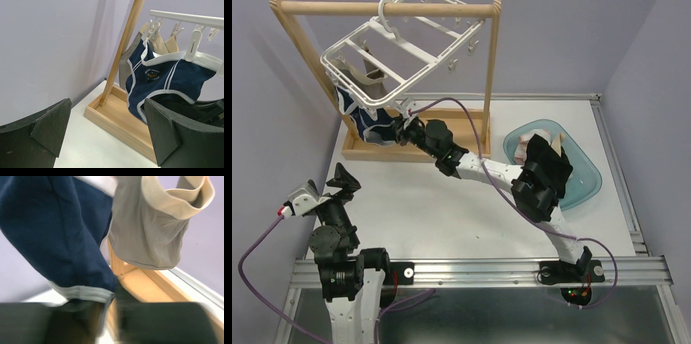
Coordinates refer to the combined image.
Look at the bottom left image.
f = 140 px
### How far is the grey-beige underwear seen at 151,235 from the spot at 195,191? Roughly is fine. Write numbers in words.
nine centimetres

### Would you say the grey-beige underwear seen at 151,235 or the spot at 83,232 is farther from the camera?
the grey-beige underwear seen at 151,235

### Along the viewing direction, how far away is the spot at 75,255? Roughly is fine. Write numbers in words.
ten centimetres

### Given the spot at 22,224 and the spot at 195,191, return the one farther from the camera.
the spot at 195,191

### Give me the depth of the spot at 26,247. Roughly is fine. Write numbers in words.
nine centimetres

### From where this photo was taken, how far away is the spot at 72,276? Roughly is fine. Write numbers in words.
ten centimetres

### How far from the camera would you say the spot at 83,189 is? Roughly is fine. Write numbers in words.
ten centimetres

